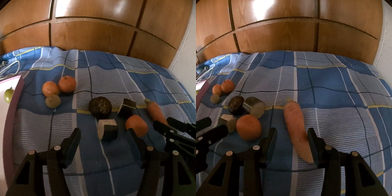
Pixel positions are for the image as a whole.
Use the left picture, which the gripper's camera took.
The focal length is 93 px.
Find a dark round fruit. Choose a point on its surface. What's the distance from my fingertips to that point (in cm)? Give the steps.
Where the fingertips would meet: at (103, 129), depth ≈ 13.1 cm
Dark round fruit: at (100, 106), depth ≈ 15.7 cm
Ahead = object depth - fingertip depth = 15.7 - 13.1 = 2.6 cm
Right of the fingertips ≈ -0.5 cm
Down from the fingertips ≈ -3.1 cm
Total distance = √(ahead² + right² + down²) = √(2.6² + (-0.5)² + (-3.1)²) = 4.1 cm
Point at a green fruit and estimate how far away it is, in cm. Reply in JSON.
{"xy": [53, 101], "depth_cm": 15.1}
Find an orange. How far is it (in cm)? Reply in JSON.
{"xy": [136, 125], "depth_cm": 13.5}
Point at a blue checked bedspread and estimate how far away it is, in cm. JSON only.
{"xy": [119, 78], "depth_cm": 26.0}
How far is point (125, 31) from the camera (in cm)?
32.5
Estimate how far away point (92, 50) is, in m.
0.380
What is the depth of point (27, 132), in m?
0.108
